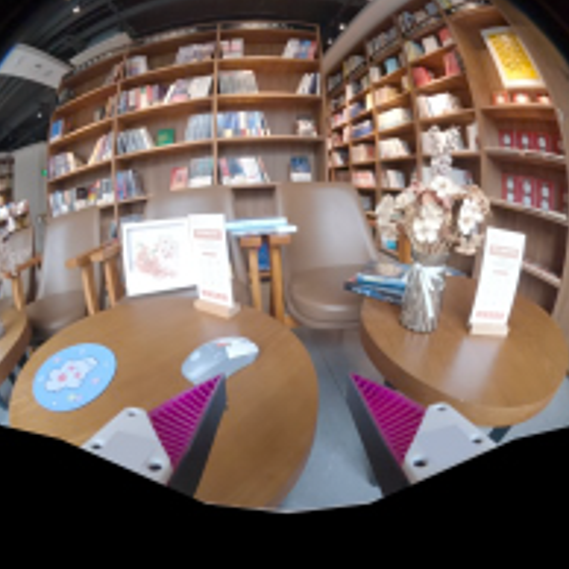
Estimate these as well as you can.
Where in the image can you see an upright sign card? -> (x=497, y=277)
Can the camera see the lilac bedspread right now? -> No
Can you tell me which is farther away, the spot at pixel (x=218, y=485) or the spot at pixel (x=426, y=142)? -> spot at pixel (x=426, y=142)
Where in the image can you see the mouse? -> (x=218, y=359)
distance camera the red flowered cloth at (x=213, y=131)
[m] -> Red flowered cloth not visible
